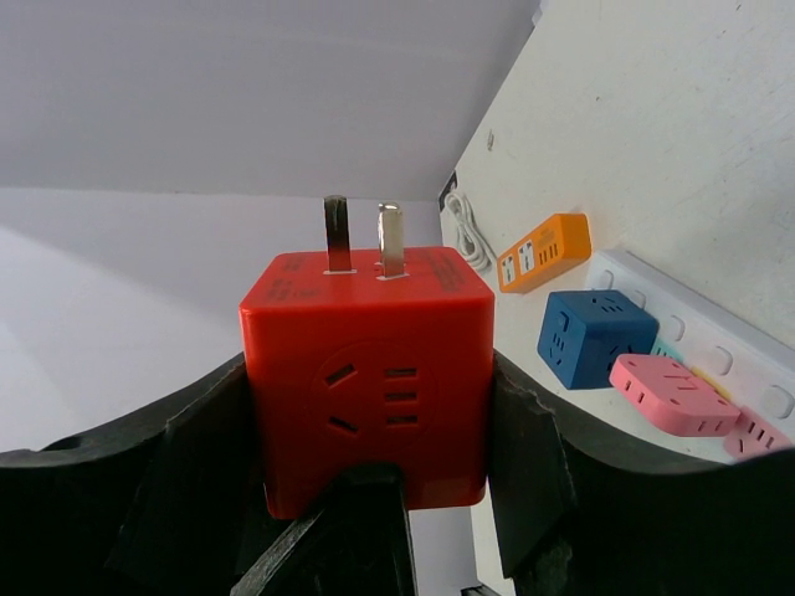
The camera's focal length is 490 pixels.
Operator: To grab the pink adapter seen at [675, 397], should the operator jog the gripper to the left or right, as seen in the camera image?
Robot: Right
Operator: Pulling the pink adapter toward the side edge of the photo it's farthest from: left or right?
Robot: Left
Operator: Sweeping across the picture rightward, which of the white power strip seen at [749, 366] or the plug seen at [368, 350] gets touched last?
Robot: The white power strip
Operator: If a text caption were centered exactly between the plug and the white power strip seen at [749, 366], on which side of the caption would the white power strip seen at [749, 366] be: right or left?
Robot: Right
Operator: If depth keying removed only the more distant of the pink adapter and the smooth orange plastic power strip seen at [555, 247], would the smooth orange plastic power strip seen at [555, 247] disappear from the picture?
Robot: Yes
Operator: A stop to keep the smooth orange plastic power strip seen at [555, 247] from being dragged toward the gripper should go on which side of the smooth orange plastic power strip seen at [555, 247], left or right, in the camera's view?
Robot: Left
